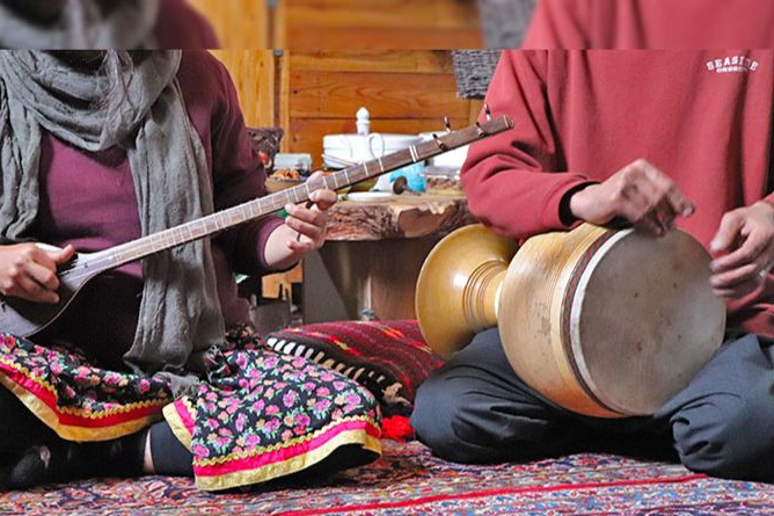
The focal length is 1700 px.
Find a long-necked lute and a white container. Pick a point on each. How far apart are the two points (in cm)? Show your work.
Long-necked lute: at (227, 218), depth ≈ 241.4 cm
White container: at (364, 150), depth ≈ 382.8 cm
Gap in the image plane ≈ 33.2 cm
Depth gap = 382.8 - 241.4 = 141.4 cm
Straight-line distance = √(gap in the image plane² + depth gap²) = √(33.2² + 141.4²) = 145.2 cm
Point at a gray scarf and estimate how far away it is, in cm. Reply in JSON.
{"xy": [96, 128], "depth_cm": 248.4}
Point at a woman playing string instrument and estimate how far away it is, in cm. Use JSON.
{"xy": [128, 315], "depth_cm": 254.2}
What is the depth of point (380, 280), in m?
3.330
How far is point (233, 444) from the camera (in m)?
2.443
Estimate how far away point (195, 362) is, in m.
2.573
